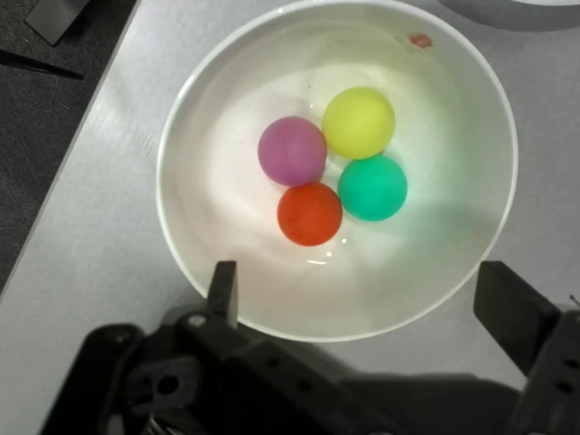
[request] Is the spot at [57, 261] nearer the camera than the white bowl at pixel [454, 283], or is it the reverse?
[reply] The white bowl at pixel [454, 283].
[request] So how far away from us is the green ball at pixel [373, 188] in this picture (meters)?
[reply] 0.265 m.
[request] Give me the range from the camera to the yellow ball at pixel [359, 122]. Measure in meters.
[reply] 0.241 m.
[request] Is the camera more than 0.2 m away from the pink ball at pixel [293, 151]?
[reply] Yes.
